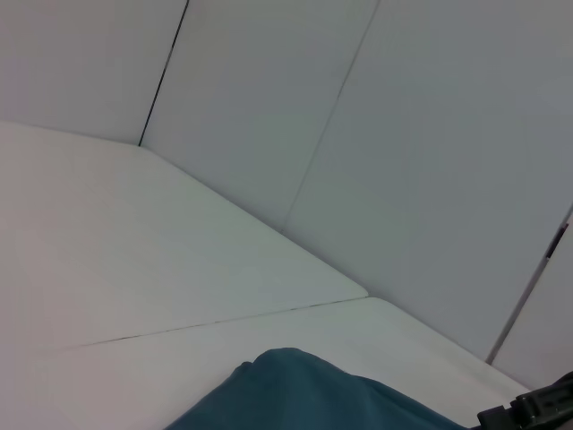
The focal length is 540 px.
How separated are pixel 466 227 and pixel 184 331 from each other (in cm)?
45.4

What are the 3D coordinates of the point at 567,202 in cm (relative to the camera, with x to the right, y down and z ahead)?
(36.3, -2.1, 69.8)

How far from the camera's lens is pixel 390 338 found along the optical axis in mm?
677

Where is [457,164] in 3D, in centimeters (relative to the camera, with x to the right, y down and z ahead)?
(25.1, -7.8, 77.7)

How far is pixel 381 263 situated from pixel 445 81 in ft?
0.927

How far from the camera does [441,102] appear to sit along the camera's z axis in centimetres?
79.3

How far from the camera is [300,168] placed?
0.929 metres

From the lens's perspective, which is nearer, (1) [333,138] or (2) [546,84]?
(2) [546,84]

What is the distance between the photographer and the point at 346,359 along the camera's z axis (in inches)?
22.40

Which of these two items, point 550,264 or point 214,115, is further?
point 214,115

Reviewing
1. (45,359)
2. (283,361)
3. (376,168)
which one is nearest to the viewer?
(45,359)

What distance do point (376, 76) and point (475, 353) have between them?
434 millimetres

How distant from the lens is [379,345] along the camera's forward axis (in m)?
0.640

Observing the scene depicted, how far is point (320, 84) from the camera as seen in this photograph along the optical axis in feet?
2.983

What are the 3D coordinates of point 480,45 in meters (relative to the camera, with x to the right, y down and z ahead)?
(0.277, -0.241, 0.763)

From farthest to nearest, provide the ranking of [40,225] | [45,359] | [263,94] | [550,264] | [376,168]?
1. [263,94]
2. [376,168]
3. [550,264]
4. [40,225]
5. [45,359]

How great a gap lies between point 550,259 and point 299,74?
48.8 cm

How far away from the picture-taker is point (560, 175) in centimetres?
70.3

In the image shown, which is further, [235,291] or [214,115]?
[214,115]

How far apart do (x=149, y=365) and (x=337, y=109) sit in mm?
587

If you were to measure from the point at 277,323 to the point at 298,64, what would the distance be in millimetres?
516

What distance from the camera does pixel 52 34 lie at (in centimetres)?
90.1

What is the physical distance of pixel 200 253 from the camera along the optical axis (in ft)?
2.264
